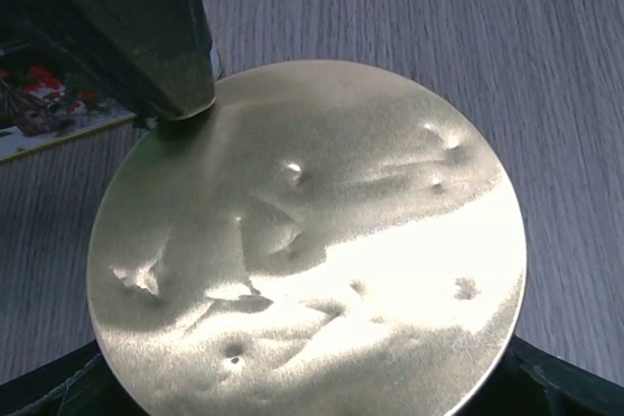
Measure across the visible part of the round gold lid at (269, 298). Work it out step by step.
Actual size ≈ 7.8 cm
Endpoints: (134, 398), (485, 142)
Apparent size = sqrt((485 - 134)^2 + (398 - 142)^2) = 434 px
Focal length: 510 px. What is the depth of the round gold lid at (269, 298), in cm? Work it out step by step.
Depth = focal length * actual size / apparent size = 510 * 7.8 / 434 = 9.2 cm
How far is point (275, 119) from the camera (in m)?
0.102
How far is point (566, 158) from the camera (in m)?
0.175
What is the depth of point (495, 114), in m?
0.181
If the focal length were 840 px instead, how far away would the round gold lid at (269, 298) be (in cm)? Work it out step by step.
Depth = focal length * actual size / apparent size = 840 * 7.8 / 434 = 15.1 cm
